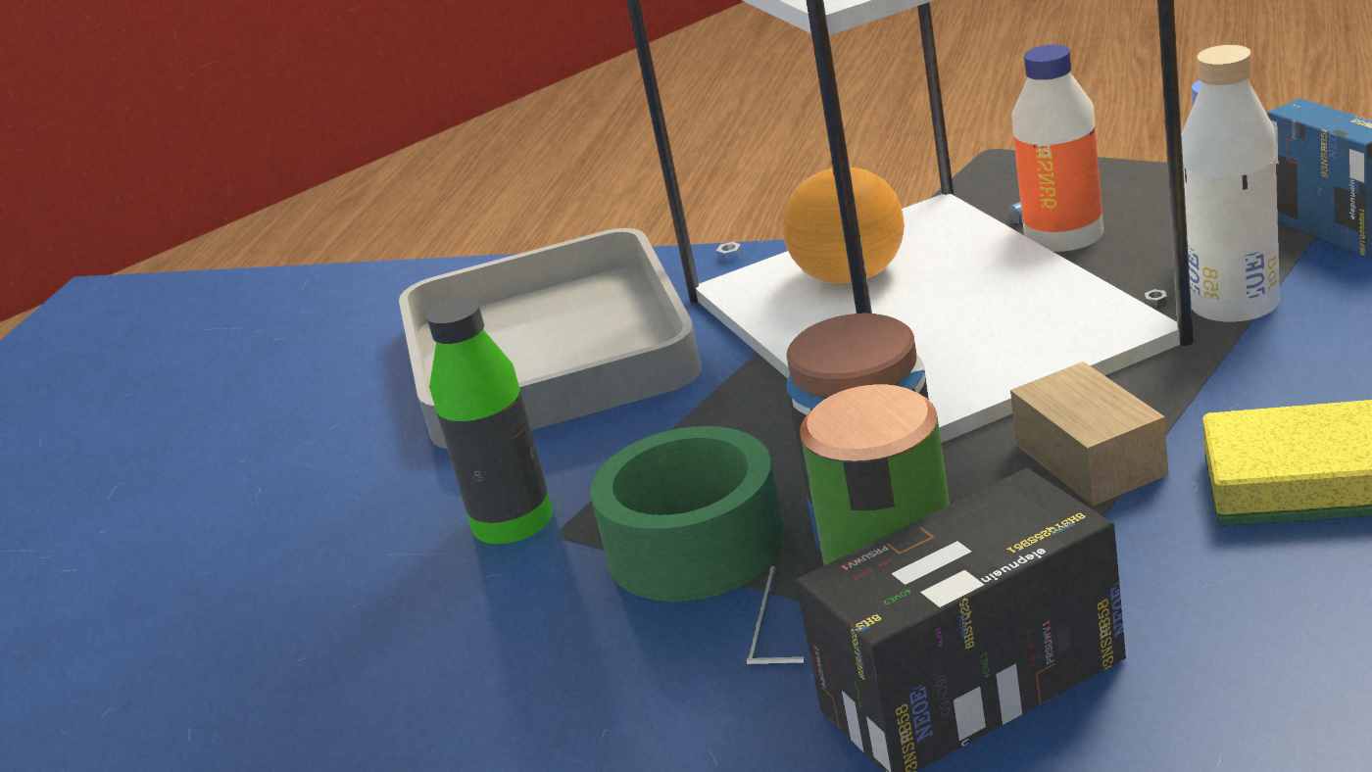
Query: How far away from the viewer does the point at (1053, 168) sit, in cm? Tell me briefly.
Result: The point at (1053, 168) sits about 119.8 centimeters away.
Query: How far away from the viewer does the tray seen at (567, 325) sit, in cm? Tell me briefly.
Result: The tray seen at (567, 325) sits about 126.7 centimeters away.
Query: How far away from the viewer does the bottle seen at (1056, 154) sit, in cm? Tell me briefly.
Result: The bottle seen at (1056, 154) sits about 119.2 centimeters away.
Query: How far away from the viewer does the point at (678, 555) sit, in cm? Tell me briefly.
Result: The point at (678, 555) sits about 94.4 centimeters away.
